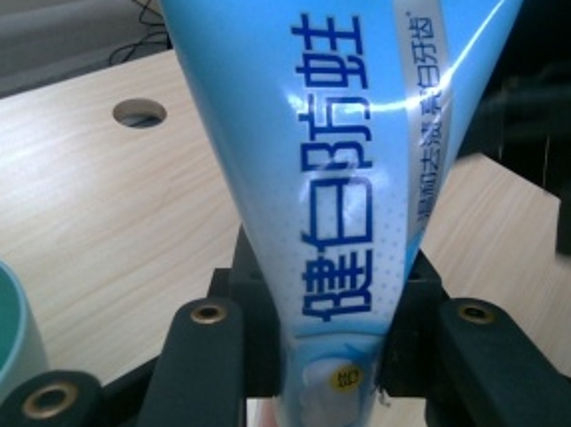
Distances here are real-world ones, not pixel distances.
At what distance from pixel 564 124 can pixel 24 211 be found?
0.332 meters

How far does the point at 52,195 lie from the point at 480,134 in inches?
11.58

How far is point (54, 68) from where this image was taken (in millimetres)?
1577

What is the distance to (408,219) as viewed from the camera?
6.5 centimetres

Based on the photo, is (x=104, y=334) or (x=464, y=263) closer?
(x=104, y=334)

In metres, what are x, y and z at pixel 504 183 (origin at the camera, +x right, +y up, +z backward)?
(0.223, 0.030, -0.444)

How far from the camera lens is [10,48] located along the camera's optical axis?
158.4cm

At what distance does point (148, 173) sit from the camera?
1.174 ft

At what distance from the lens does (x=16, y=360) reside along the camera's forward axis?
14.2 centimetres

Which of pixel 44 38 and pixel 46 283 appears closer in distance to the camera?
pixel 46 283

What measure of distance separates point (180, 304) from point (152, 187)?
0.112m

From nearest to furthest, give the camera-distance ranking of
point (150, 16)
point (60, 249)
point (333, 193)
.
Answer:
point (333, 193)
point (60, 249)
point (150, 16)

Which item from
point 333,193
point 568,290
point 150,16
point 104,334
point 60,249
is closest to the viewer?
point 333,193

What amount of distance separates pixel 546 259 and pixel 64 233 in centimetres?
39.0

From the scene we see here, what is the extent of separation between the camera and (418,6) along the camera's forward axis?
6.0cm

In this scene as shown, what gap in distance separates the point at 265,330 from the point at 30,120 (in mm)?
385

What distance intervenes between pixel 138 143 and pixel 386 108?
356 mm

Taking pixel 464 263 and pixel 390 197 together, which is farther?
pixel 464 263

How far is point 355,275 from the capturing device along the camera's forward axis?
0.067 metres

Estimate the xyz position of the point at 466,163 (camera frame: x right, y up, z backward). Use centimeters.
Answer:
(19.0, 5.2, -45.6)

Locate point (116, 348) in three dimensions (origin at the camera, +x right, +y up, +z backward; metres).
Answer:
(-0.100, -0.080, -0.253)

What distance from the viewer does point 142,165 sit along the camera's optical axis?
36.4cm

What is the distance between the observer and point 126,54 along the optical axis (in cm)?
176.2
